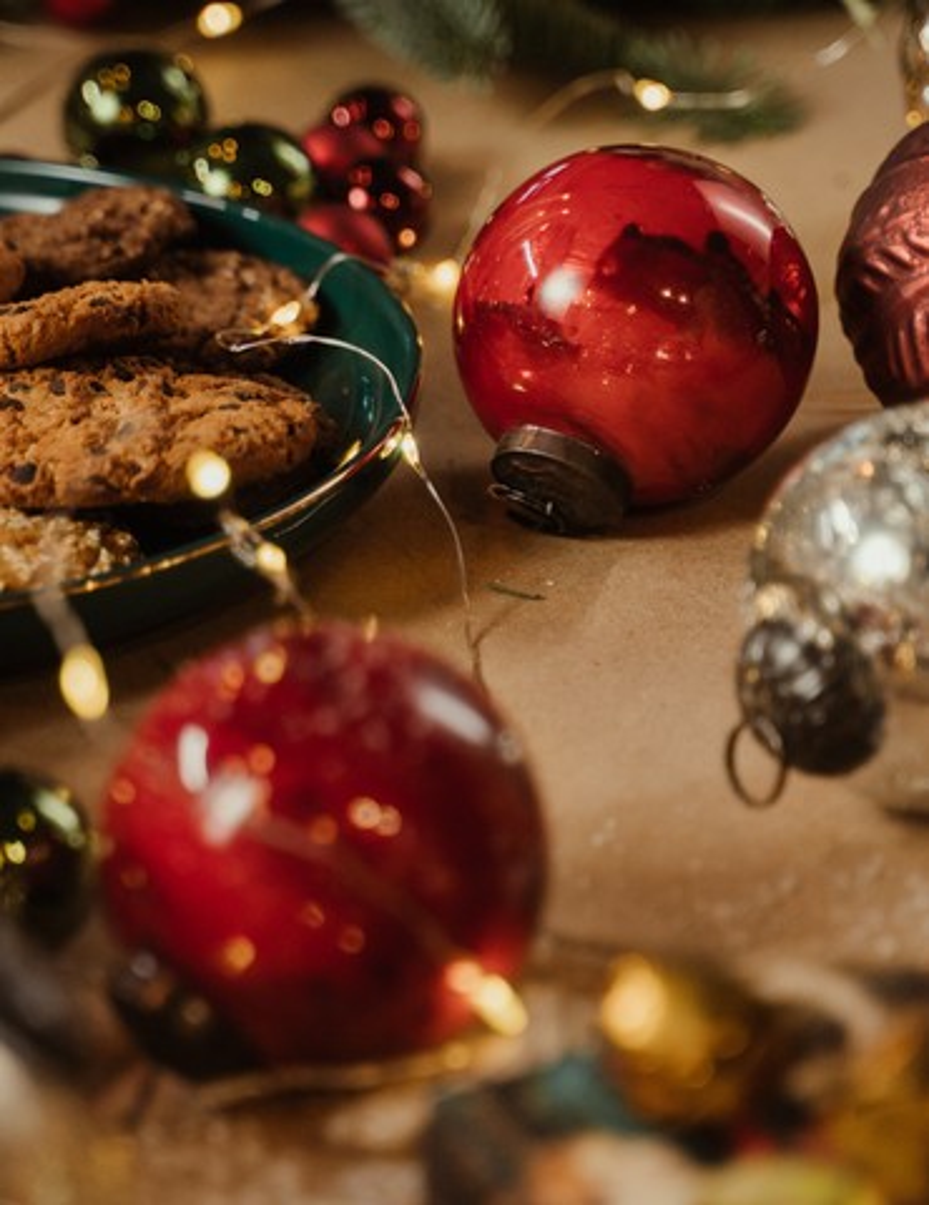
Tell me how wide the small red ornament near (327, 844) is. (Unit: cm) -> ~7.1 centimeters.
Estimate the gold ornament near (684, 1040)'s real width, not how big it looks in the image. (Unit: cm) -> ~3.0 centimeters.
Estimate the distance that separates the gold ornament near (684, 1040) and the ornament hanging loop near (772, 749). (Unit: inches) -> ~2.7 inches.
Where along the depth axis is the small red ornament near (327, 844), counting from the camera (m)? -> ~0.450 meters.
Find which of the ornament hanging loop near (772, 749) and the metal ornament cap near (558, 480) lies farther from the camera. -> The metal ornament cap.
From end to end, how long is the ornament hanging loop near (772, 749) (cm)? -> ~1.6 centimeters.
